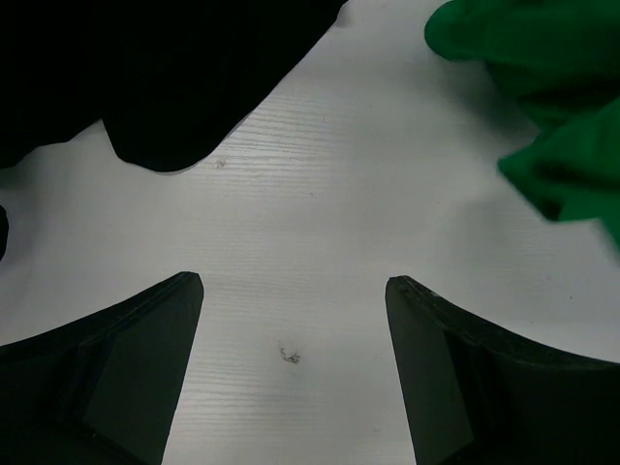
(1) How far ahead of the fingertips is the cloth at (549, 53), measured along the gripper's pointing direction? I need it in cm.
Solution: approx. 13.5cm
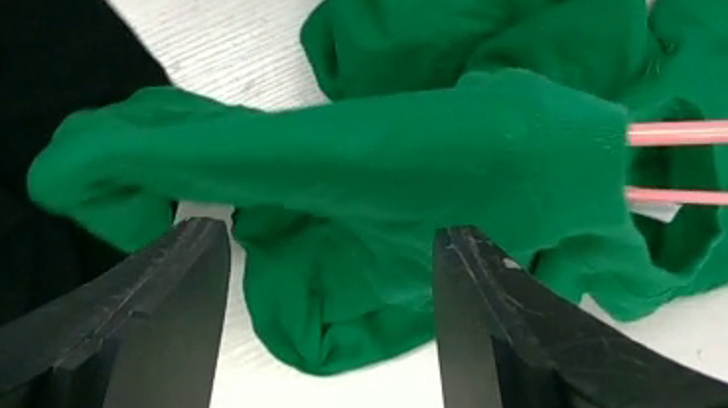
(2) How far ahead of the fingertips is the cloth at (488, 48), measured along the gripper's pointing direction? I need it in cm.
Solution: approx. 20.1cm
